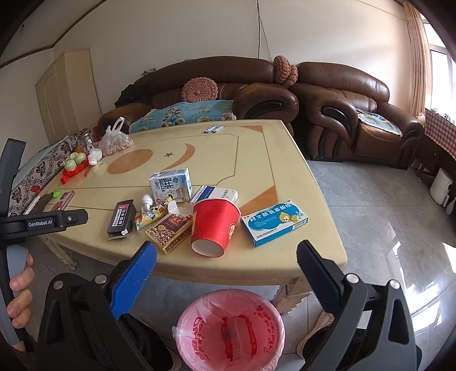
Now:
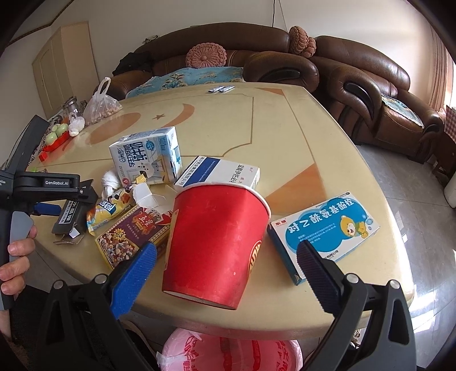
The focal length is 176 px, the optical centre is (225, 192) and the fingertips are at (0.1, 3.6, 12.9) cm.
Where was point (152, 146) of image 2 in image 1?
[176, 180]
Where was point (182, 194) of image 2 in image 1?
[196, 205]
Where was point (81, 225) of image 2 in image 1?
[129, 227]
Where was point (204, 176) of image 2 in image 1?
[206, 196]
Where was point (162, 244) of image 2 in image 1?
[187, 231]
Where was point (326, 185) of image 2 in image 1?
[279, 198]
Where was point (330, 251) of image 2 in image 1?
[271, 228]
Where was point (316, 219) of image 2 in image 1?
[265, 214]
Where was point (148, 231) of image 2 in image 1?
[179, 224]
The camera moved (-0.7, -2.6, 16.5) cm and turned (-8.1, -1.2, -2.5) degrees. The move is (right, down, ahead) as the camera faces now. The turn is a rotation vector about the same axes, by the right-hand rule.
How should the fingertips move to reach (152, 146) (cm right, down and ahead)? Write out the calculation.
In image 1: (176, 180)
Lens distortion: too large to triangulate
Depth: about 18.8 cm
Right of the camera: about -8.6 cm
Down from the camera: about -5.4 cm
From the fingertips = (right, down, depth) - fingertips = (-8.6, -5.4, 18.8) - (0.1, 3.6, 12.9) = (-8.7, -9.0, 5.9) cm
Would the fingertips close on that exact spot? no
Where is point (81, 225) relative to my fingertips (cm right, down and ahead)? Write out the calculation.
In image 1: (129, 227)
Lens distortion: too large to triangulate
Depth: about 16.9 cm
Right of the camera: about -18.9 cm
Down from the camera: about 4.3 cm
From the fingertips = (right, down, depth) - fingertips = (-18.9, 4.3, 16.9) - (0.1, 3.6, 12.9) = (-19.0, 0.7, 4.0) cm
Would the fingertips close on that exact spot? no
